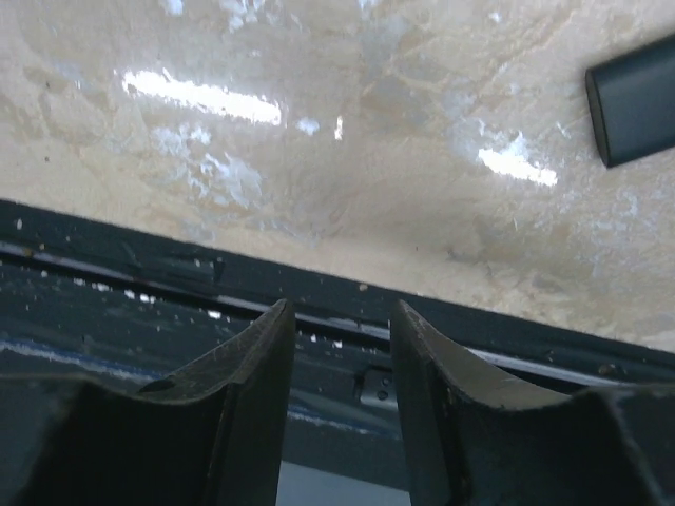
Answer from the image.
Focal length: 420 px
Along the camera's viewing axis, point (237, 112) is 17.8 cm out.
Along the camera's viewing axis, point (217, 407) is 6.3 cm out.
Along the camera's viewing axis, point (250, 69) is 16.9 cm out.
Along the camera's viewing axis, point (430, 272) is 20.4 cm out.
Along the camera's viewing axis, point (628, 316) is 20.0 cm out.
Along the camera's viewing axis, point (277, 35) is 16.1 cm out.
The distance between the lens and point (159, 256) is 23.2 cm.
